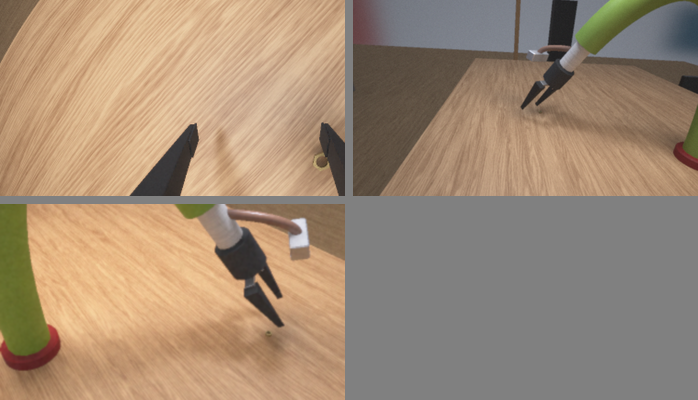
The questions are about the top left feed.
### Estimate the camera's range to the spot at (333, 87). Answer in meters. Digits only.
0.131

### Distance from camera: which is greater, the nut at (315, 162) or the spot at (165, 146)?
spot at (165, 146)

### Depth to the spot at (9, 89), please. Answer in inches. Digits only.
10.5

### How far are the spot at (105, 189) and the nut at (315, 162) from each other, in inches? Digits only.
5.9

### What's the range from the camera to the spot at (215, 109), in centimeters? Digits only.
16.2

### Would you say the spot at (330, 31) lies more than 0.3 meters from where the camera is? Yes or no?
no

